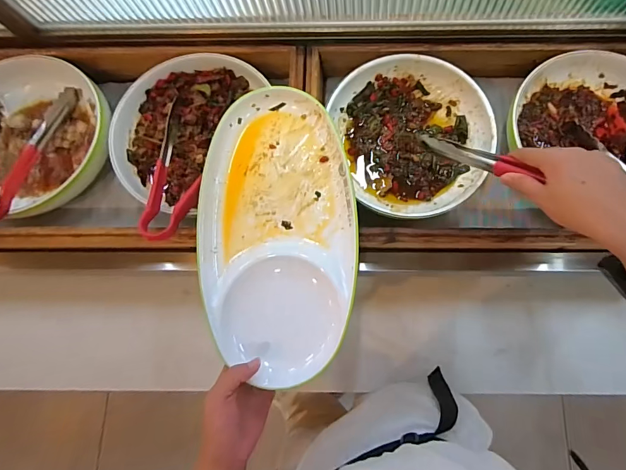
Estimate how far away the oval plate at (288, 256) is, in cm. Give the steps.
Edge pixels: (276, 86), (276, 390)
True span ≈ 38.3 cm
Span in pixels = 390 - 86 = 304 px
Focal length ≈ 380 px
Distance = focal length · true span / span in pixels = 380 · 38.3 / 304 = 47.9 cm
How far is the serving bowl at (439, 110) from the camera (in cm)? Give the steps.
Edge pixels: (329, 114), (494, 114)
True span ≈ 24.1 cm
Span in pixels = 494 - 329 = 165 px
Distance = focal length · true span / span in pixels = 380 · 24.1 / 165 = 55.5 cm
